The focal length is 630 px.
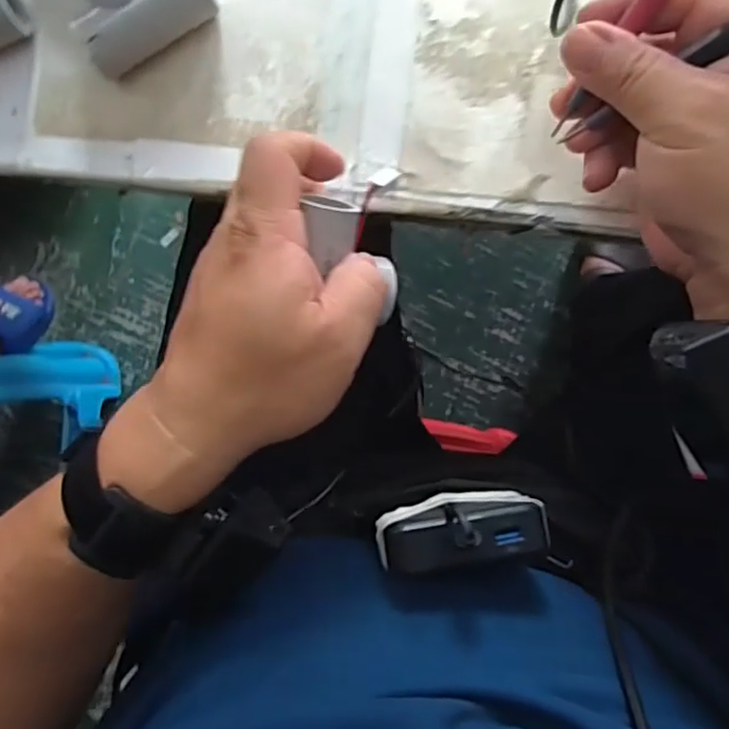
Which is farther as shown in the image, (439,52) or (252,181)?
(439,52)

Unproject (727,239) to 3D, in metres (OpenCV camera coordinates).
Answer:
(0.136, -0.048, 0.241)

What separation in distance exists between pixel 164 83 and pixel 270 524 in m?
0.247

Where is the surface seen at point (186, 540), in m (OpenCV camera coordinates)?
(-0.079, 0.077, 0.282)

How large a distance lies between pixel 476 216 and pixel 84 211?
3.205ft

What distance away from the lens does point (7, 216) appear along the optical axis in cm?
108.9

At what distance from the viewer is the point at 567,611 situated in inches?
11.87

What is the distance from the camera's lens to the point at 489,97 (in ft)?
1.084

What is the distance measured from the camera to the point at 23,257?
114.3cm

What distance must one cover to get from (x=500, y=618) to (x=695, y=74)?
0.237 metres

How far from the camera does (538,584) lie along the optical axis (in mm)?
314

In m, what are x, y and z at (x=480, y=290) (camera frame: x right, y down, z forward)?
(0.193, -0.127, 1.068)

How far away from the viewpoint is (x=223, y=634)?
26.6 cm

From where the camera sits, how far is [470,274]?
1.065 m

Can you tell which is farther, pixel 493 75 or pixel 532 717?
pixel 493 75

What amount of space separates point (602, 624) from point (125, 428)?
22.9 centimetres

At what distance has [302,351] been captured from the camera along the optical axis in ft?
0.799

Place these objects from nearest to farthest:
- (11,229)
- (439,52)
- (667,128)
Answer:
(667,128), (439,52), (11,229)

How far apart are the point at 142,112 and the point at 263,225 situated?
154 millimetres

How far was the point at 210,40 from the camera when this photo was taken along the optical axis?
343 millimetres

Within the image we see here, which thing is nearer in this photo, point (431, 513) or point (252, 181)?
point (252, 181)

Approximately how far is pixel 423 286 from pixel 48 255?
69.9cm

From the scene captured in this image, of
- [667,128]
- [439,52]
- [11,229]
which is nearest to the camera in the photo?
[667,128]
